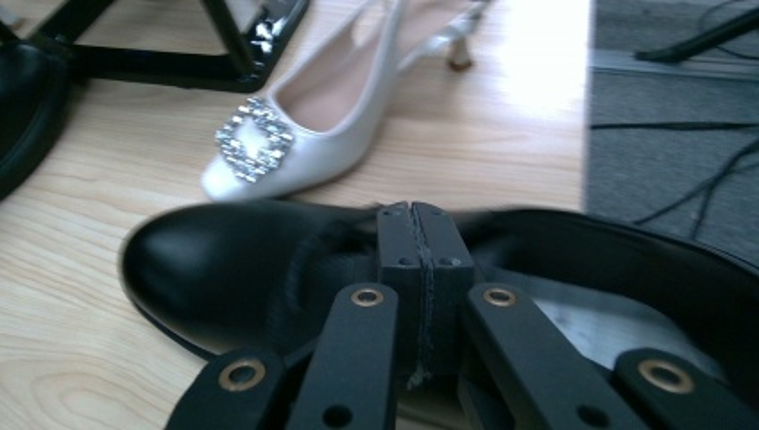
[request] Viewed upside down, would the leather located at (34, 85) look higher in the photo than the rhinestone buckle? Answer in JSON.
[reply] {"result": "no"}
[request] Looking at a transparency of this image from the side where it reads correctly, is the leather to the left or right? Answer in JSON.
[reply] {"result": "left"}
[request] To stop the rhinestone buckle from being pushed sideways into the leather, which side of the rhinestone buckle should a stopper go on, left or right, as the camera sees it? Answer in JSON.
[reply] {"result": "left"}
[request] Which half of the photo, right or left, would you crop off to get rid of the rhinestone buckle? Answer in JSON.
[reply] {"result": "left"}
